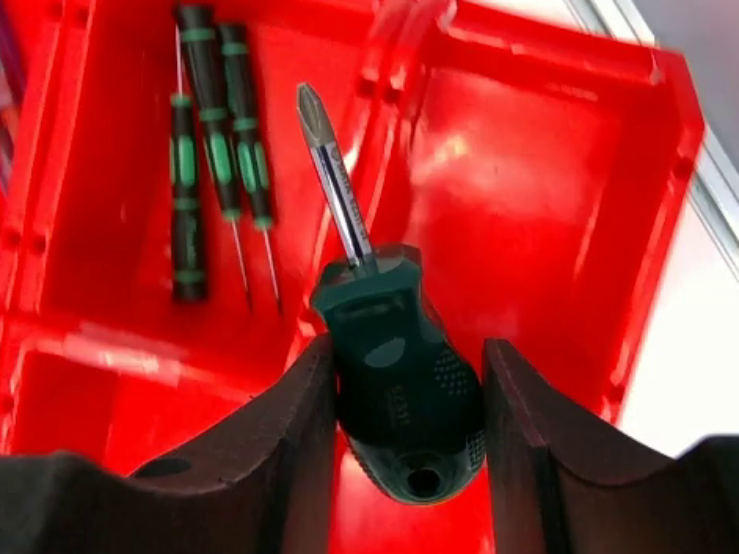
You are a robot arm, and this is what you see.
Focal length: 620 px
Input: Find the distance between point <120, 485> and the camera. I need it in centimeters. Format: JSON
Output: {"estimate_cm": 3.5}
Input: depth of point <738, 79>
I need it in centimeters. Format: JSON
Output: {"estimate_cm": 27.5}
Input: Between point <460, 165> and point <52, 123>, what's the distance in centimeters? Format: JSON
Output: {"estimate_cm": 17.5}
Input: Under 60 centimeters from the camera, point <689, 36>? Format: JSON
Output: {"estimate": true}
